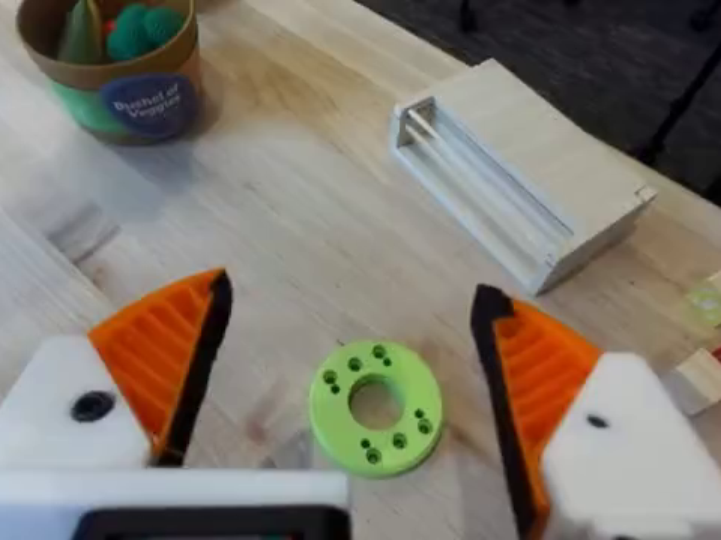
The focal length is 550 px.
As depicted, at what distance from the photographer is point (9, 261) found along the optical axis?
1.367 feet

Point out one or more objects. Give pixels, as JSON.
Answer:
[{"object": "flat green ring", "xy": [374, 405]}]

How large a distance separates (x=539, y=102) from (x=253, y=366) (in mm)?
316

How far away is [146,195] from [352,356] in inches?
8.97

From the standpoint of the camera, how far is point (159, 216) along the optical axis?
0.446 meters

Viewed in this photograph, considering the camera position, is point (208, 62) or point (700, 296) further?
point (208, 62)

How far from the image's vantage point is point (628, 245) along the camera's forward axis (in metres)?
0.458

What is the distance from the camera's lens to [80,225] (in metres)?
0.436

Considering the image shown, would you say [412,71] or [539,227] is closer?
[539,227]

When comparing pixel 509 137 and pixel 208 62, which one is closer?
pixel 509 137

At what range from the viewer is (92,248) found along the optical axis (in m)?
0.427

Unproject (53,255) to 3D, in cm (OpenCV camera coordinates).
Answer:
(-24.1, -1.1, 42.1)

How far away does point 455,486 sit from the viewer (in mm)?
355

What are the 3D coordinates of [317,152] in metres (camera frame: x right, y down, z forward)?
(-0.039, -0.106, 0.491)

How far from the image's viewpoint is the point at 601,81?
1870 mm

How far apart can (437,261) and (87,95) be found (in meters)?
0.300

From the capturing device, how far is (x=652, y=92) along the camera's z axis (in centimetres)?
185.7

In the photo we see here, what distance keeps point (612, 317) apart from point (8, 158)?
51.7cm
